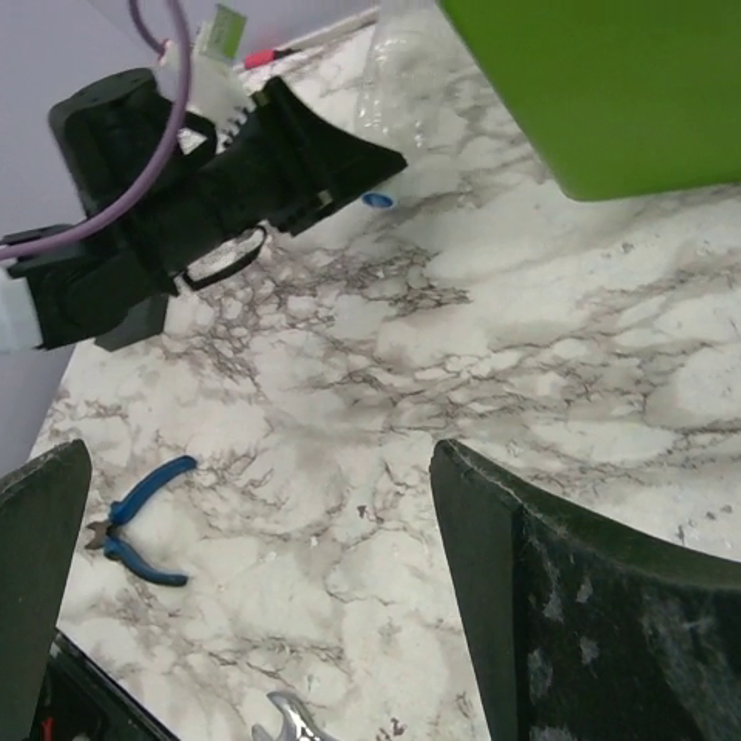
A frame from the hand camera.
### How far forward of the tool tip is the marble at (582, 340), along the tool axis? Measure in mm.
176 mm

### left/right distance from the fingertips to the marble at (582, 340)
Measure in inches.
right 7.7 in

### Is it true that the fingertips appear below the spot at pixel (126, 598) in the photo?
no

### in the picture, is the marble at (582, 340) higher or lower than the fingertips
higher

